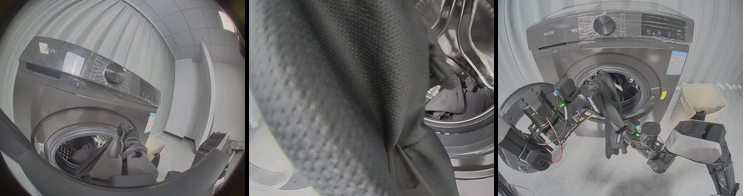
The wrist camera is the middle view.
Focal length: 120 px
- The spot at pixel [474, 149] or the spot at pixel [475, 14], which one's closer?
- The spot at pixel [474, 149]
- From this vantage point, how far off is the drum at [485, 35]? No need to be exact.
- Approx. 10in
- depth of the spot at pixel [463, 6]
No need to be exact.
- Approx. 10in
